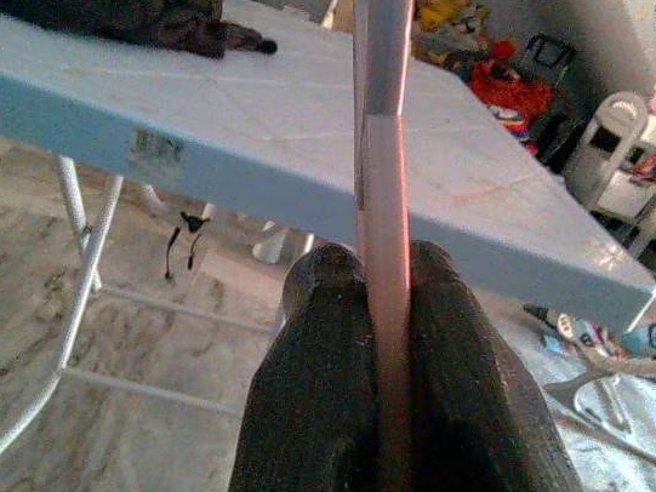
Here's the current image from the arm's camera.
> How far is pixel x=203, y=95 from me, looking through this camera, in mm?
~356 millimetres
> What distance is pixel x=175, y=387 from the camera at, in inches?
~39.4 inches
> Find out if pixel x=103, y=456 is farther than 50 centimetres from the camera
Yes
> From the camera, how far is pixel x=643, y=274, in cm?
~36.1 centimetres
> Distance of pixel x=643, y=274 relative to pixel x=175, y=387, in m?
~0.876 metres
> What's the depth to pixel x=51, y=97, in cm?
~27.9 centimetres
